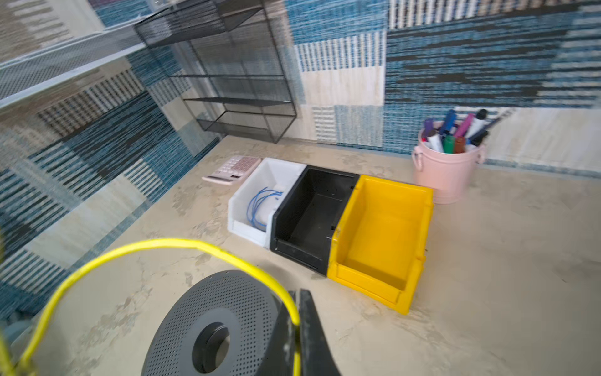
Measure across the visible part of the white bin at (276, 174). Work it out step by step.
Actual size ≈ 18.6 cm
Edge pixels: (243, 237), (278, 159)
Apparent size = √((278 − 243)² + (237 − 159)²) = 85 px
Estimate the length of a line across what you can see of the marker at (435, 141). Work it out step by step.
Actual size ≈ 3.8 cm
Edge pixels: (430, 131), (440, 152)
Apparent size = √((440 − 430)² + (152 − 131)²) = 23 px
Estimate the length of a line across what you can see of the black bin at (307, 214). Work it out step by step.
Actual size ≈ 18.4 cm
Edge pixels: (294, 260), (325, 168)
Apparent size = √((325 − 294)² + (260 − 168)²) = 97 px
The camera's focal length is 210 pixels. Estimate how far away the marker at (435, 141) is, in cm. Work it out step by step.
Distance = focal length × actual size ÷ apparent size = 210 × 3.8 ÷ 23 = 34.7 cm
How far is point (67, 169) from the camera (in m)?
0.55
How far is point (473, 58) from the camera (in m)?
0.37
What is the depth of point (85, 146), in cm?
56.7
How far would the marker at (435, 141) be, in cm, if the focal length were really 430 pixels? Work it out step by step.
Distance = focal length × actual size ÷ apparent size = 430 × 3.8 ÷ 23 = 71.0 cm
